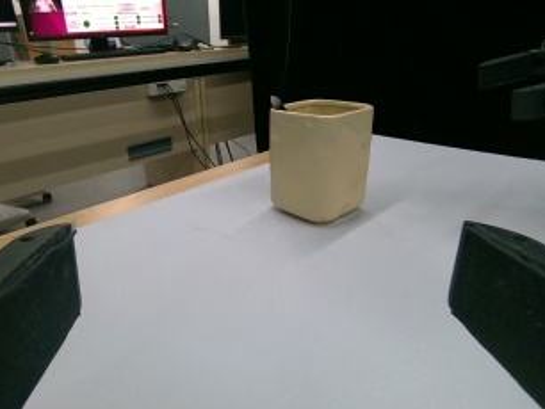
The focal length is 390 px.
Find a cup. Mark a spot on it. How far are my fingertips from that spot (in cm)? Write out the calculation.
Where the fingertips would meet: pixel (254, 239), depth ≈ 11.4 cm
Cup: pixel (321, 128), depth ≈ 34.9 cm
Forward = object depth − fingertip depth = 34.9 − 11.4 = 23.5 cm
Right of the fingertips ≈ 8.1 cm
Down from the fingertips ≈ -8.4 cm
Straight-line distance = √(forward² + right² + down²) = √(23.5² + 8.1² + (-8.4)²) = 26.2 cm
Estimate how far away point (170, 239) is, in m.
0.387
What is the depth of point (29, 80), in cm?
118.4
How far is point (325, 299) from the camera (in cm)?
28.5
